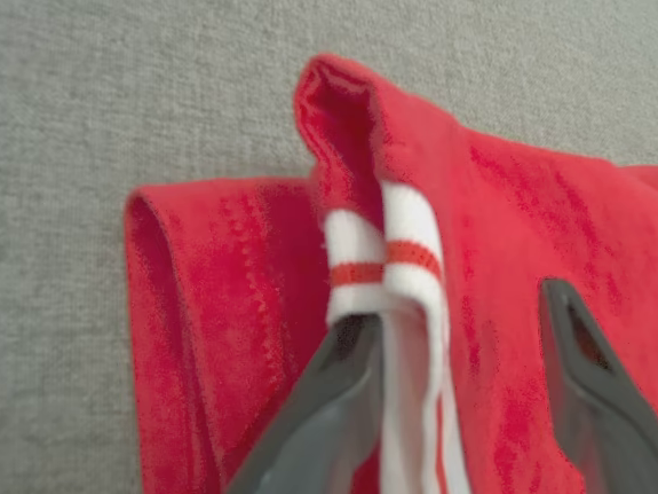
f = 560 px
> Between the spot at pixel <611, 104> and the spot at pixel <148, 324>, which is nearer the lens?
spot at pixel <148, 324>
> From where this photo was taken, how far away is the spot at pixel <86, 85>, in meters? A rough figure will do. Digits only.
0.12
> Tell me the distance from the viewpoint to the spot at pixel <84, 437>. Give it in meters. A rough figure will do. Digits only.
0.10
